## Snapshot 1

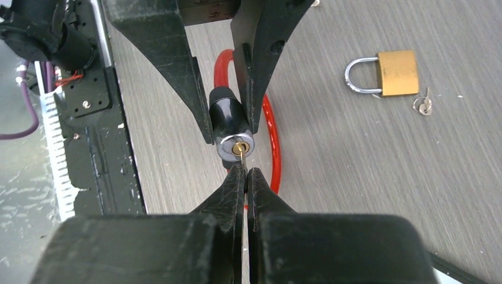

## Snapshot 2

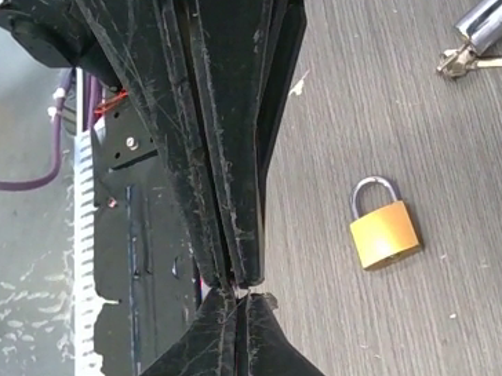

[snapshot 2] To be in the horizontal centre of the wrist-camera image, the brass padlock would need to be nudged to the left.
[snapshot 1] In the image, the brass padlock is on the right.
